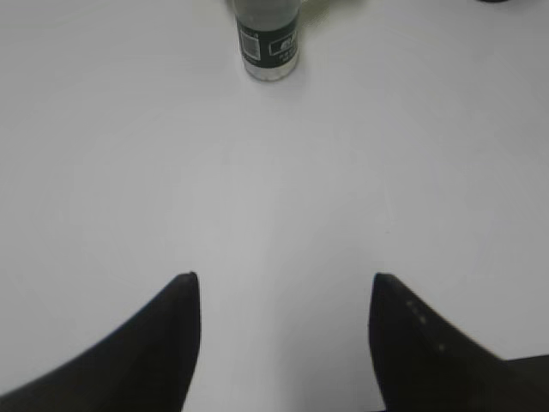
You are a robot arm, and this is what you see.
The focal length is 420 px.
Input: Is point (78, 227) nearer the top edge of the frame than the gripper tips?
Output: Yes.
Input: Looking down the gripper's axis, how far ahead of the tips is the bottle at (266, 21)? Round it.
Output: Approx. 29 centimeters.
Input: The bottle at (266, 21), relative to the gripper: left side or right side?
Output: Left!
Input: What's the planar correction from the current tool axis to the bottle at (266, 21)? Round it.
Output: 1 centimeter to the left, 8 centimeters up.
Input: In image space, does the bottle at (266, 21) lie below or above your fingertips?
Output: In the picture, the bottle at (266, 21) is above the fingertips.
